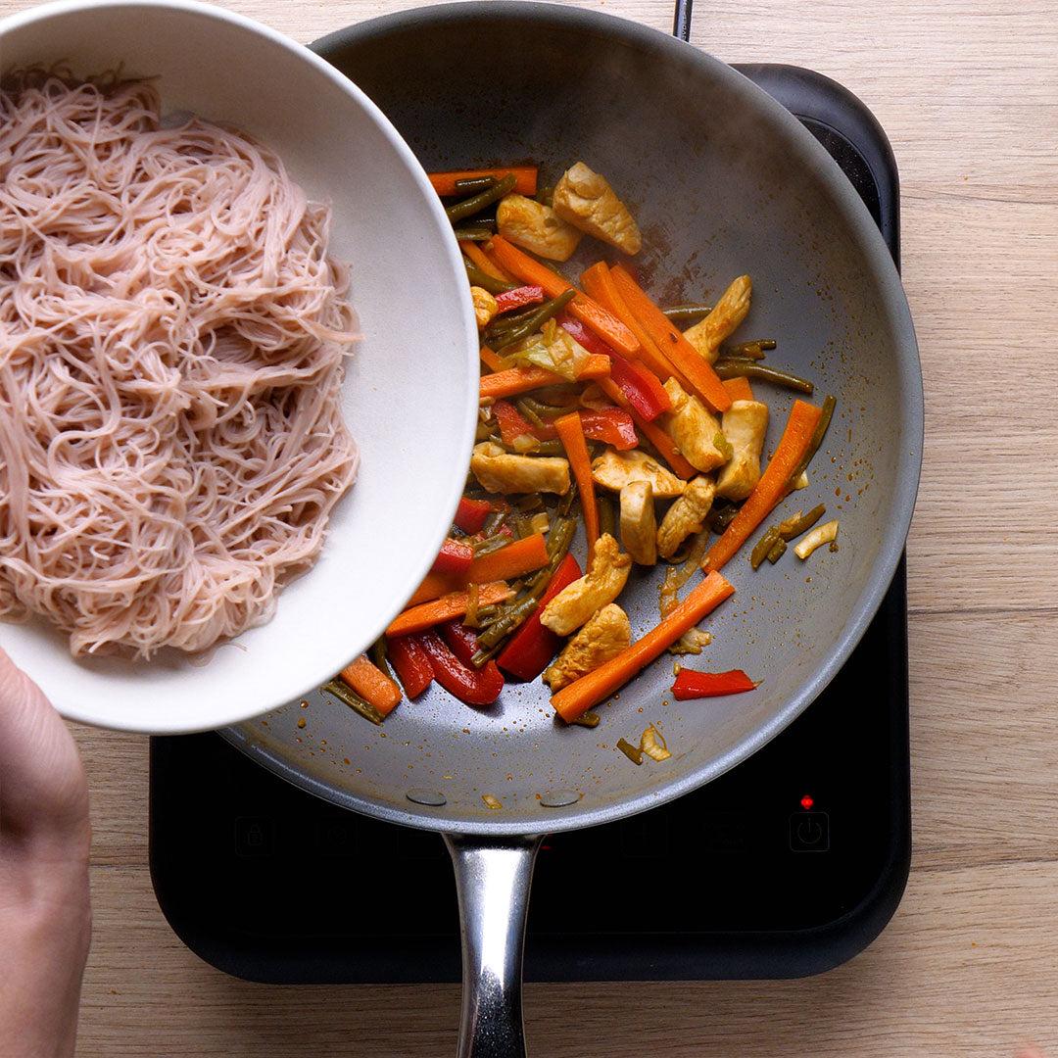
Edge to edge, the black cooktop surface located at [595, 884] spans 269 millimeters.
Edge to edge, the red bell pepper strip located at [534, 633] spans 16 millimeters.
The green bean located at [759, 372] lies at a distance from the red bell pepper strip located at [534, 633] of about 130 millimeters.
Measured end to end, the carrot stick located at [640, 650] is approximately 79 millimeters.
